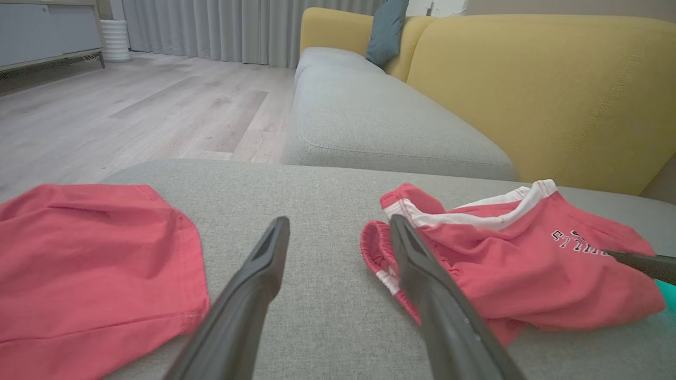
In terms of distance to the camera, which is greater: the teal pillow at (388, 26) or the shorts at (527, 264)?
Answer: the teal pillow
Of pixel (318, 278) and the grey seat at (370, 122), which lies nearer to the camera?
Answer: pixel (318, 278)
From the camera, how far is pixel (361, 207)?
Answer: 0.293 m
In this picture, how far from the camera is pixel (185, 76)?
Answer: 2.274 m
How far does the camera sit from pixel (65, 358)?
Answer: 0.129 m
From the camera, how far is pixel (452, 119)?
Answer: 0.799 m
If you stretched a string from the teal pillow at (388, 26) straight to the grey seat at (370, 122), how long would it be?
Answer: 1.360 m
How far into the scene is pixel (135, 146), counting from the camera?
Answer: 1.113 m
